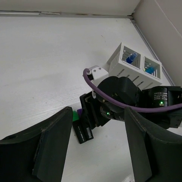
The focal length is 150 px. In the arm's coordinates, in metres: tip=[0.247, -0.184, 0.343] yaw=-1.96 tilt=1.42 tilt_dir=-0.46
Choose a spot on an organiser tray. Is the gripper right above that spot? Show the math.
Organiser tray: at (133, 70)
Spot straight below the gripper: (53, 151)
Gap right in the image ≈ 0.210 m
Gap up in the image ≈ 0.257 m
Image right, in the arm's axes = (cos(yaw), sin(yaw)) = (cos(-1.96), sin(-1.96)) = (-0.379, -0.925)
Image up, in the arm's axes = (-sin(yaw), cos(yaw)) = (0.925, -0.379)
Move = gap right × image right + gap up × image up = 0.210 × (-0.379, -0.925) + 0.257 × (0.925, -0.379) = (0.158, -0.292) m
Target = tip + move = (0.247, -0.184) + (0.158, -0.292) = (0.405, -0.476) m
Length of the move = √(0.158² + (-0.292)²) = 0.332 m
Lined up (within 0.02 m)? 0.332 ≥ 0.02, so no
